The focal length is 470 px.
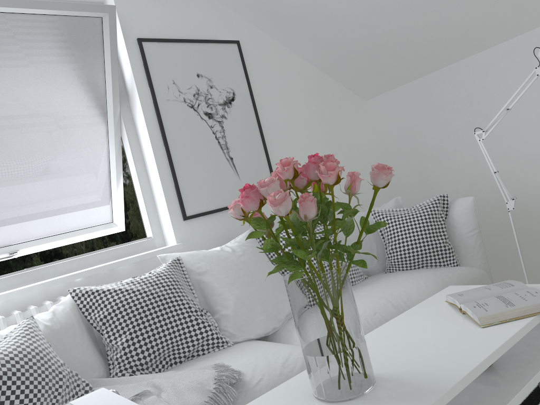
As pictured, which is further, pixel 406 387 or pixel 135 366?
pixel 135 366

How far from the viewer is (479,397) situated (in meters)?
1.24

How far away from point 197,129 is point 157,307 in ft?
4.02

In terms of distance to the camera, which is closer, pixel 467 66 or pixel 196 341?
pixel 196 341

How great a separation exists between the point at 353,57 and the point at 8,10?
2.16 m

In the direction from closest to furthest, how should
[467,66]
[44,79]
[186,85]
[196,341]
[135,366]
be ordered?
[135,366] < [196,341] < [44,79] < [186,85] < [467,66]

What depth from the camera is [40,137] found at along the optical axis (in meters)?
2.50

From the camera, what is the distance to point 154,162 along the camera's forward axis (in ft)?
8.65

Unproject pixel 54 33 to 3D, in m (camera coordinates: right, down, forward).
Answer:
(-1.09, -0.85, 2.36)

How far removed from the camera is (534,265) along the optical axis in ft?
10.0

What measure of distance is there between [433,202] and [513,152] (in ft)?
2.62

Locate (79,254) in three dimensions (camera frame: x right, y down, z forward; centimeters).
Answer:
(-263, 71, 649)

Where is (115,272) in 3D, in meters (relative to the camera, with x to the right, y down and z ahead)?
(-0.79, 0.36, 2.40)

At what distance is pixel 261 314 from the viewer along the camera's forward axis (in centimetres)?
215

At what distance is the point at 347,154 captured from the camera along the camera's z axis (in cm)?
360

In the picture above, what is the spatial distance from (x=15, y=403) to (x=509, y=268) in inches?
118

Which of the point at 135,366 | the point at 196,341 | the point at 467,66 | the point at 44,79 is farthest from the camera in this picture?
the point at 467,66

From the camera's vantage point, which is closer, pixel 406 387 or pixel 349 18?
pixel 406 387

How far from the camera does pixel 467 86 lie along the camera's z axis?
3168 mm

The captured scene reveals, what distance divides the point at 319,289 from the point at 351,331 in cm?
13

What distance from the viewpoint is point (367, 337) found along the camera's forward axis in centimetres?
152

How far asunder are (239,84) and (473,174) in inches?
67.8

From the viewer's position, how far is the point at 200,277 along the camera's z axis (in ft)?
7.26
